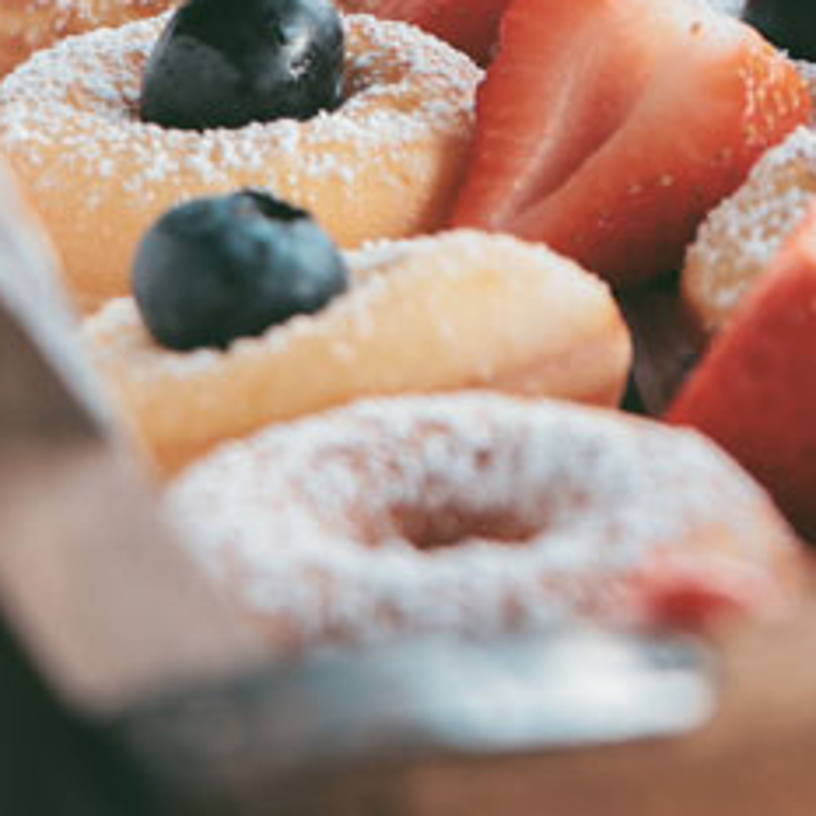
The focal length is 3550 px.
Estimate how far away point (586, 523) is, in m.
0.256
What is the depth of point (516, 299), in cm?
29.0
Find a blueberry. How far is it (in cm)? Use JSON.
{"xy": [232, 267], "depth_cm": 28.1}
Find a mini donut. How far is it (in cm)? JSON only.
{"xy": [471, 520], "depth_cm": 26.4}
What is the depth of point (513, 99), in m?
0.316
